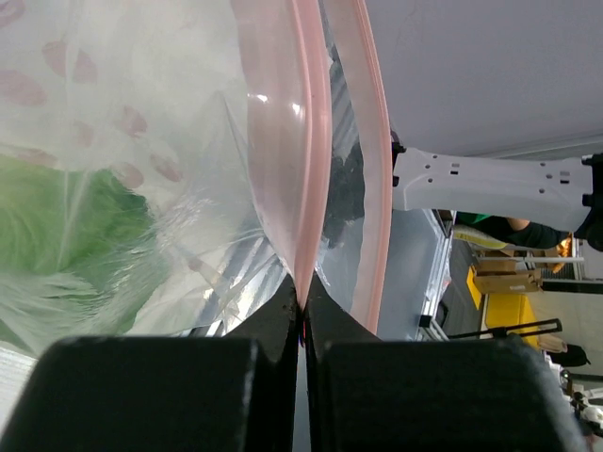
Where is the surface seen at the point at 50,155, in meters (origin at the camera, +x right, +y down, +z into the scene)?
(-0.204, -0.059, 0.292)

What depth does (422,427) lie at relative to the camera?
0.03 m

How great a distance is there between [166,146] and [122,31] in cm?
10.9

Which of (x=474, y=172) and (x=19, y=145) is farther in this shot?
(x=474, y=172)

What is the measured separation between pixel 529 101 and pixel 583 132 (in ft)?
0.38

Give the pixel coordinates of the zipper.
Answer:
(310, 152)

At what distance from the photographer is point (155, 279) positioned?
357 millimetres

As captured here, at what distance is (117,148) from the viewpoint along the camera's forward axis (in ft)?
1.10

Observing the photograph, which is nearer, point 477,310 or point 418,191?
point 418,191

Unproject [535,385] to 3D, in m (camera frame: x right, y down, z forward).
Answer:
(0.020, 0.014, 0.032)

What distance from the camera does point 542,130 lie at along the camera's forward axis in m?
0.67

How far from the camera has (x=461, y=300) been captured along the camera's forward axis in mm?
3725

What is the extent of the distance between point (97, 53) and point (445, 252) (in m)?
0.90

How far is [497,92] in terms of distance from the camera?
643 mm

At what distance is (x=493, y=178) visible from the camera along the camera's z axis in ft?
1.29

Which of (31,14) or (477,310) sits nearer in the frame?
(31,14)

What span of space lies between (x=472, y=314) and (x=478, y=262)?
23.65 inches

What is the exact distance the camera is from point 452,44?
0.61 metres
